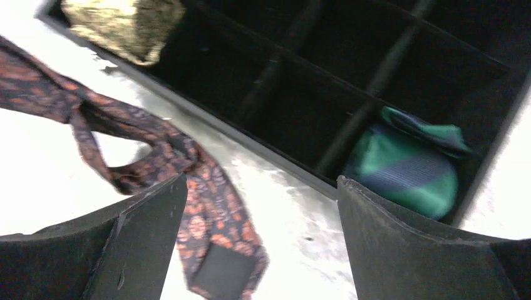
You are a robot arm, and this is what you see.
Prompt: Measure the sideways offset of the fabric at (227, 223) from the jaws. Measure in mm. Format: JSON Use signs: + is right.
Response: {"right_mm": -35}

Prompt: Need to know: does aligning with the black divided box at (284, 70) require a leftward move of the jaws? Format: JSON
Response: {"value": false}

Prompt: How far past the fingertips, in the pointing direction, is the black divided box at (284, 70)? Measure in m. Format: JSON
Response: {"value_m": 0.127}

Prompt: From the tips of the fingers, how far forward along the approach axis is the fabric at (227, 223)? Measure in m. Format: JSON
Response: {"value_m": 0.031}

